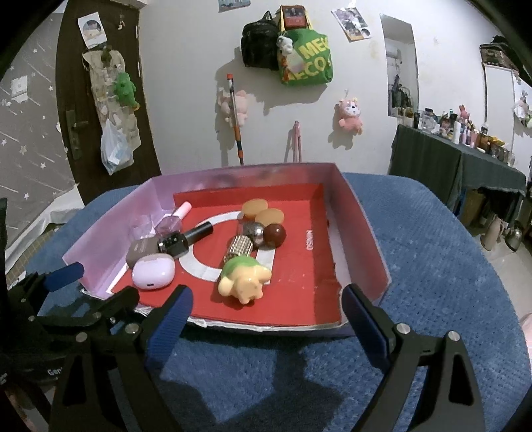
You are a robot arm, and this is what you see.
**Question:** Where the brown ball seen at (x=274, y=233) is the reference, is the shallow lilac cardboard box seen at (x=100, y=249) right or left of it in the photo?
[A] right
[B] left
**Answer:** B

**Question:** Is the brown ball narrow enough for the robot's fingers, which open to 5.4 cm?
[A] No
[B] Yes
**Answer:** B

